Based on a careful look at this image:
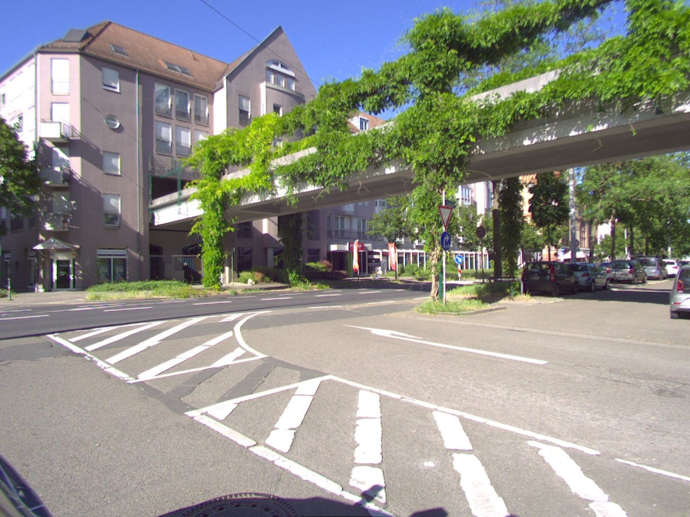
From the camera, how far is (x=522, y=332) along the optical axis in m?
9.31

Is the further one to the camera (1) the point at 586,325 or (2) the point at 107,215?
(2) the point at 107,215

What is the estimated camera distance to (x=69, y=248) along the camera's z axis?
2686cm

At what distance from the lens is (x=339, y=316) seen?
40.7 ft

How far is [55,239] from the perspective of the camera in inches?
1089

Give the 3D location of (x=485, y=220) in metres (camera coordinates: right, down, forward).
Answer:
(14.33, -3.79, 43.89)

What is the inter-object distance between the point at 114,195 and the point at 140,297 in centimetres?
1247

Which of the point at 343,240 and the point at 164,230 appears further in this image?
the point at 343,240

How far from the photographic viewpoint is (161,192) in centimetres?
4037

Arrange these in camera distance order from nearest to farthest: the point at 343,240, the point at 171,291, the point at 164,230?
the point at 171,291, the point at 164,230, the point at 343,240

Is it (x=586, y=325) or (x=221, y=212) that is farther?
(x=221, y=212)

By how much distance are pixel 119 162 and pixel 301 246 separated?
1414cm

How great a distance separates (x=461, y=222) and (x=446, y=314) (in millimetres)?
3022

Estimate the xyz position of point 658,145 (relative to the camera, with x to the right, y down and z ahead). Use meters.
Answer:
(9.43, -3.29, 12.99)

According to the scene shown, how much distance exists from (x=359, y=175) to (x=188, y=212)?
49.1 ft

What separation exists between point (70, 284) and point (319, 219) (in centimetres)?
2063

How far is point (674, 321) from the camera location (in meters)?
11.3

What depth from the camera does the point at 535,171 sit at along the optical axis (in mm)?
15607

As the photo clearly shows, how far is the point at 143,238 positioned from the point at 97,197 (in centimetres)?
393

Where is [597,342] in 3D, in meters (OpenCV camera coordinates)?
(4.85, 1.57, 8.31)

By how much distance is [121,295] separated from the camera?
19932 millimetres

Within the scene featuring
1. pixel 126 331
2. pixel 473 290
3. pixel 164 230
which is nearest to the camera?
pixel 126 331

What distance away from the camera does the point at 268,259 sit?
3512cm
